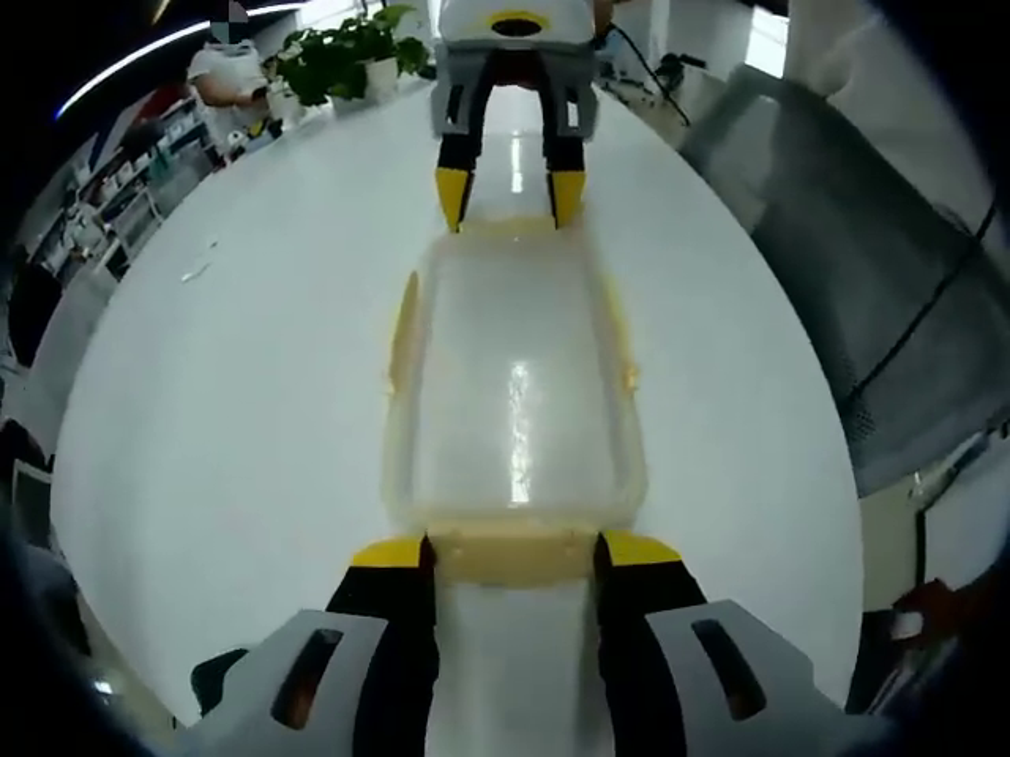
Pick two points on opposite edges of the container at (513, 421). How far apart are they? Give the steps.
True span ≈ 12.4 cm
Opposite edges: (390, 374), (636, 374)
Apparent span = 636 - 390 = 246 px
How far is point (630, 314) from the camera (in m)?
0.18
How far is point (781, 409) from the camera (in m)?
0.15
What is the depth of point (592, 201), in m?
0.24
